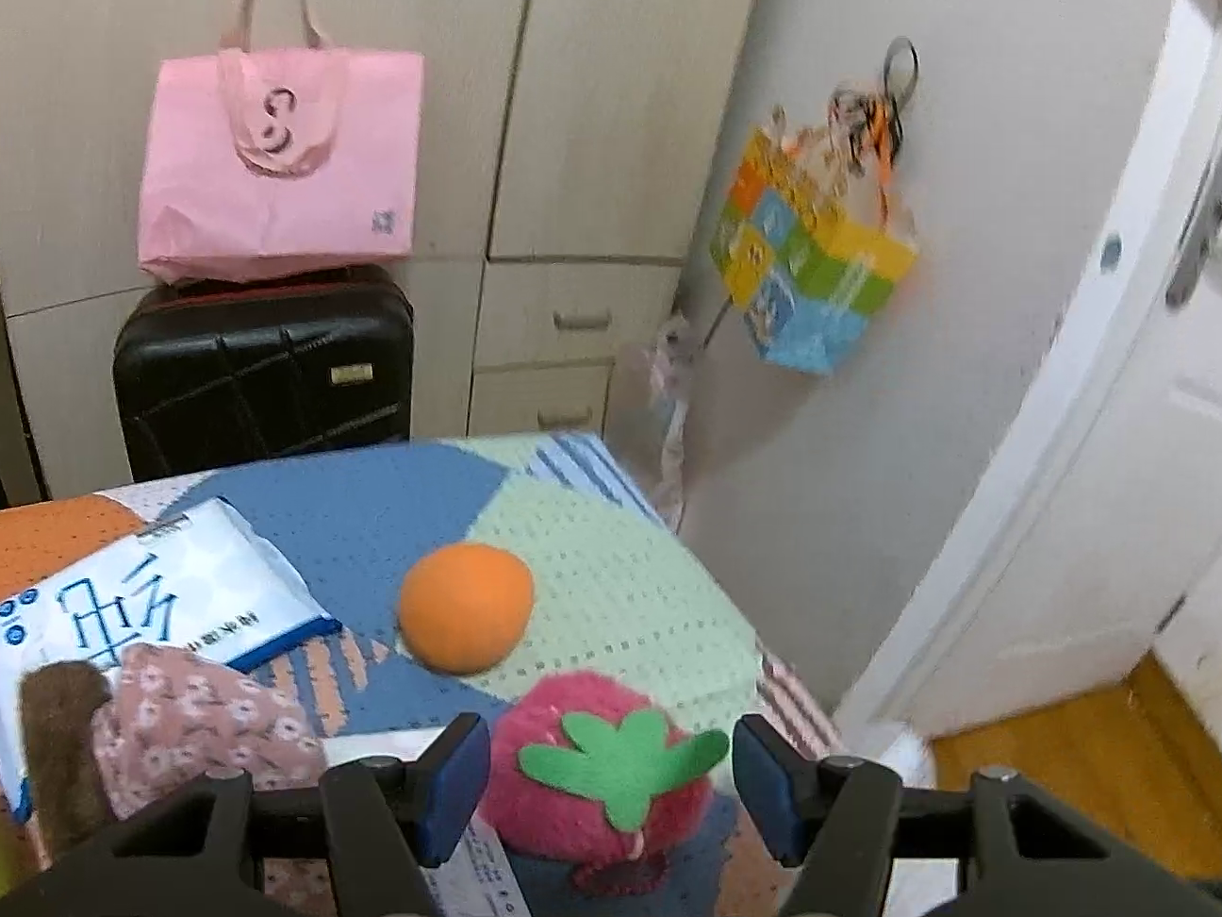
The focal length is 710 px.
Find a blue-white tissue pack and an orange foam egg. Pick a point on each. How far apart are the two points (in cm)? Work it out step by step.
Blue-white tissue pack: pixel (196, 580), depth ≈ 20.8 cm
Orange foam egg: pixel (468, 597), depth ≈ 21.1 cm
Difference across the image ≈ 9.6 cm
Depth difference = 21.1 - 20.8 = 0.3 cm
Total distance = √(difference across the image² + depth difference²) = √(9.6² + 0.3²) = 9.6 cm
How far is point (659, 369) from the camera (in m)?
1.091
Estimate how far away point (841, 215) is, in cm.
62.5
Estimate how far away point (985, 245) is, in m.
0.580
